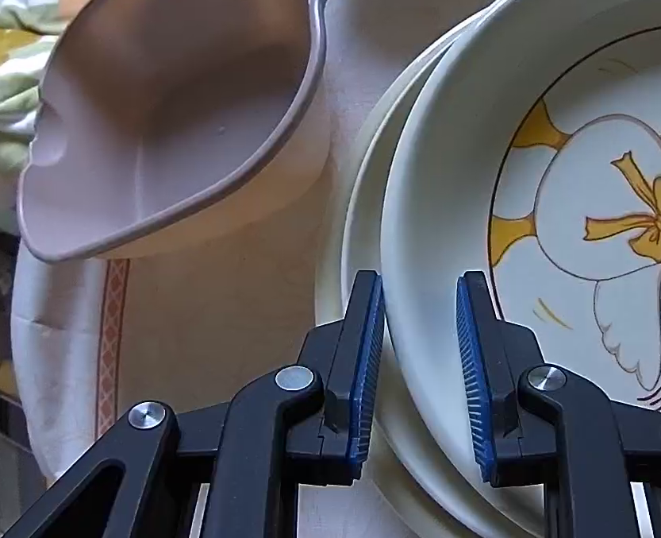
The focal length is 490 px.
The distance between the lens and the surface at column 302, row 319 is 6.8 inches.
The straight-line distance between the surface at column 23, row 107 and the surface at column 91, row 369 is 17.6 inches.
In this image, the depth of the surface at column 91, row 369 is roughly 8.1 inches.
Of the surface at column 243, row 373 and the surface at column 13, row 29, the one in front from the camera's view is the surface at column 243, row 373.
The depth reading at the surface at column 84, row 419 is 7.8 inches.
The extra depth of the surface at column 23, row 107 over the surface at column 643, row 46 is 14.4 inches.
